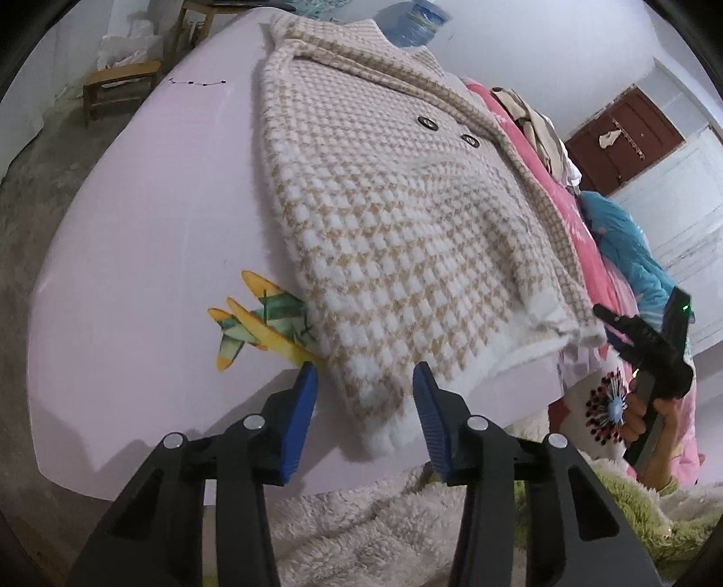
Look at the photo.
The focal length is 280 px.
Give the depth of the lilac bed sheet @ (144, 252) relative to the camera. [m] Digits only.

0.100

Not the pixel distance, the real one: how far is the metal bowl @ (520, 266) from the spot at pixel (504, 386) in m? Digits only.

Can't see any metal bowl

